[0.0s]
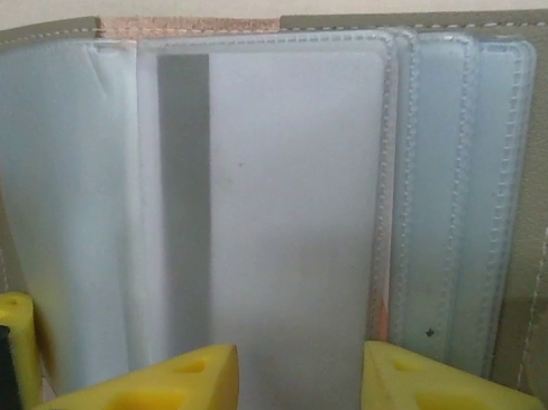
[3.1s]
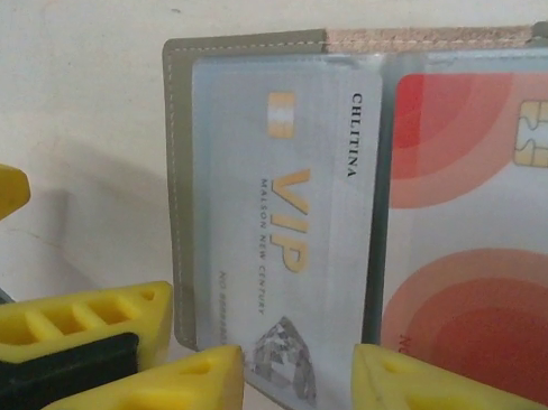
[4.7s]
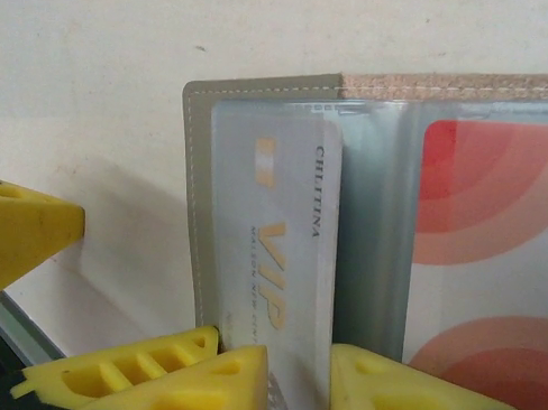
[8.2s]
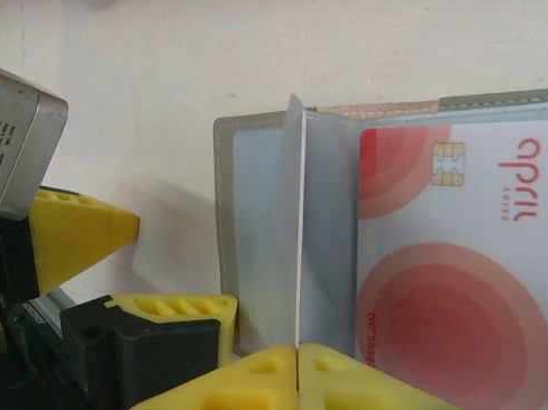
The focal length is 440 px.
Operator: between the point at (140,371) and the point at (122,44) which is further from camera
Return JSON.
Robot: {"value": "point at (122,44)"}
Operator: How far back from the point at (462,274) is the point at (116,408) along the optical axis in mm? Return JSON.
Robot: {"value_mm": 27}
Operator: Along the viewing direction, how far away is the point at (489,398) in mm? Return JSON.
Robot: {"value_mm": 111}
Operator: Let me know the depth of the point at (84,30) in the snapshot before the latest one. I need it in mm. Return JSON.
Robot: {"value_mm": 175}
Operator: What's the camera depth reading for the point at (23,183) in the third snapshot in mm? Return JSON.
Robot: {"value_mm": 242}
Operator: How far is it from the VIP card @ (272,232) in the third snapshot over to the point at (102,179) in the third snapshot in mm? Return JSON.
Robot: {"value_mm": 104}
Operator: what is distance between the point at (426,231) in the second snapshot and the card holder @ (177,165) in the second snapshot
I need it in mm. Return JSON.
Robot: {"value_mm": 87}
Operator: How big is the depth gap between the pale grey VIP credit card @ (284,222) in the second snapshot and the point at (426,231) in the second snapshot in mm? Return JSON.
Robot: {"value_mm": 26}
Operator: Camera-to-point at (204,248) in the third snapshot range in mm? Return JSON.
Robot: {"value_mm": 140}
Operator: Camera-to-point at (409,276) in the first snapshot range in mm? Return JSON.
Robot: {"value_mm": 87}
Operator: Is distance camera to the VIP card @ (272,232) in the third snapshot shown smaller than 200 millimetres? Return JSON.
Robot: {"value": true}
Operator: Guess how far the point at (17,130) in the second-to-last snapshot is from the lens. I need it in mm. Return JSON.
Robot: {"value_mm": 235}
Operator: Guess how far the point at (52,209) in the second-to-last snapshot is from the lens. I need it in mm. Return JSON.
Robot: {"value_mm": 190}
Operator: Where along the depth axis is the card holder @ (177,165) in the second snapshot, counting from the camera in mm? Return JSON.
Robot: {"value_mm": 146}
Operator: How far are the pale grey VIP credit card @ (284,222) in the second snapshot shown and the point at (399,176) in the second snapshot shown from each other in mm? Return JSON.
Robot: {"value_mm": 36}
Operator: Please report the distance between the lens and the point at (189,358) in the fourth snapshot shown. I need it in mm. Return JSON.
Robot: {"value_mm": 149}
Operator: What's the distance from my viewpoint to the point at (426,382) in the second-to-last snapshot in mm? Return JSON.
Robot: {"value_mm": 72}
